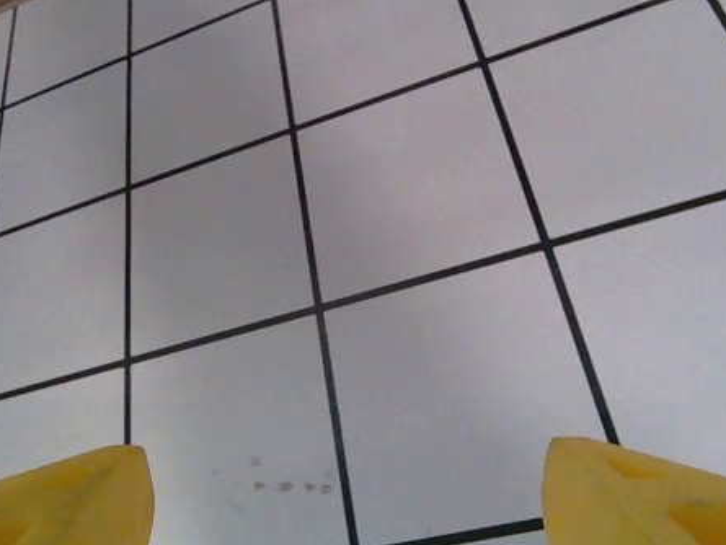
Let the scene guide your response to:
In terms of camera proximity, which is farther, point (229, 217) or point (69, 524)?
point (229, 217)

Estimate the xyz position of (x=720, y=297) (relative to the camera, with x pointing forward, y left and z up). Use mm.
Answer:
(239, -129, -9)

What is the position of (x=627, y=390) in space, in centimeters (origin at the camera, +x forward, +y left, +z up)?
(23.7, -9.4, -4.2)

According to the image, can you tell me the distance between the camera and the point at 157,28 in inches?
15.40

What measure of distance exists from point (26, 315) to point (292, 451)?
174 millimetres

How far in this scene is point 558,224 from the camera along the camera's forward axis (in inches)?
10.53

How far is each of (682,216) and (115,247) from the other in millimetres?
268

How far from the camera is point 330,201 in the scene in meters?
0.305

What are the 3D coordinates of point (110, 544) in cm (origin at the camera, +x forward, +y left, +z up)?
(8.0, 3.2, -3.4)

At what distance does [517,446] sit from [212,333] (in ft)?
0.467

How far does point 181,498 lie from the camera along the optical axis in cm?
27.3

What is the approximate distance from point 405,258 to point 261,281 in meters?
0.069

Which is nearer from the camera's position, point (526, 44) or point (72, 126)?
point (526, 44)

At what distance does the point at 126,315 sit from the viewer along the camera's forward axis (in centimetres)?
31.6

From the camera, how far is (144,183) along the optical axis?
348 mm

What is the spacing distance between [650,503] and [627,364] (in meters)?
0.180

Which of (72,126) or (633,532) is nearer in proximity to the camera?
(633,532)

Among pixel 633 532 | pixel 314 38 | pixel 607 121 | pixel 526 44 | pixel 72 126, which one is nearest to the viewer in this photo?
pixel 633 532

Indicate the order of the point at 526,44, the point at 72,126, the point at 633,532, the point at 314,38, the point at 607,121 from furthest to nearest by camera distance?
the point at 72,126, the point at 314,38, the point at 526,44, the point at 607,121, the point at 633,532

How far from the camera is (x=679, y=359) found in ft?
0.774

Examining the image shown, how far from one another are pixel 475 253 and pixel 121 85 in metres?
0.247

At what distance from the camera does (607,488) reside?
0.076m

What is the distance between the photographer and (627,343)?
24.3cm
